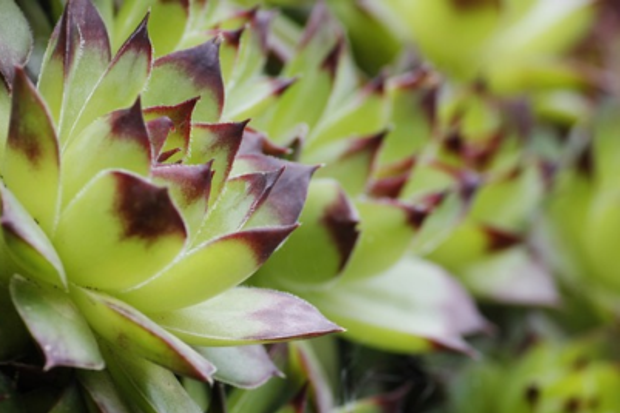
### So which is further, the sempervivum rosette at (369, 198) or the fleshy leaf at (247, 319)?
The sempervivum rosette.

